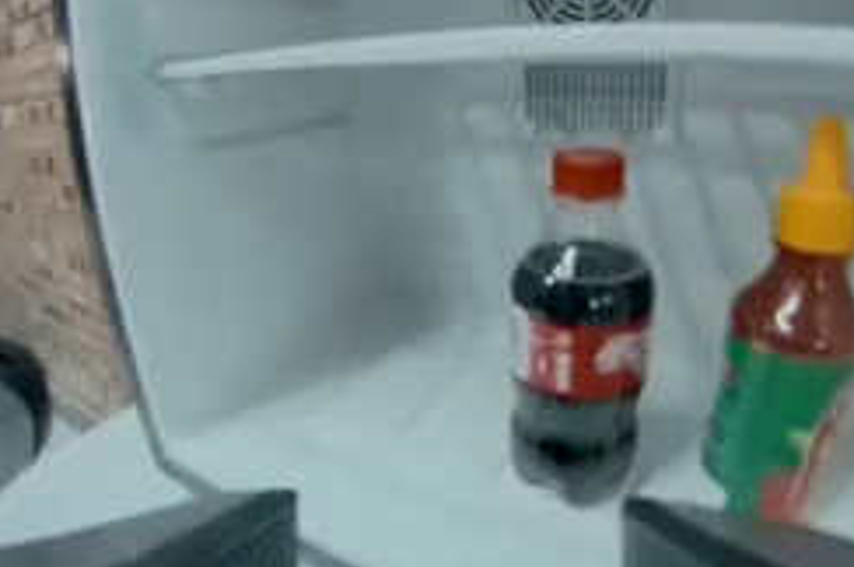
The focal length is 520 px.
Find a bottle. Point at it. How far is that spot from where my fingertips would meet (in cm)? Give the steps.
Where the fingertips would meet: at (417, 500), depth ≈ 10.7 cm
Bottle: at (579, 285), depth ≈ 19.8 cm
Ahead = object depth - fingertip depth = 19.8 - 10.7 = 9.1 cm
Right of the fingertips ≈ 5.6 cm
Down from the fingertips ≈ -4.0 cm
Total distance = √(ahead² + right² + down²) = √(9.1² + 5.6² + (-4.0)²) = 11.4 cm
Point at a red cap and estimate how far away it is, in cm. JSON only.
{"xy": [589, 173], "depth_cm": 19.0}
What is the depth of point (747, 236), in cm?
28.6
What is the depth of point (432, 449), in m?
0.283
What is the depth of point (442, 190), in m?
0.381
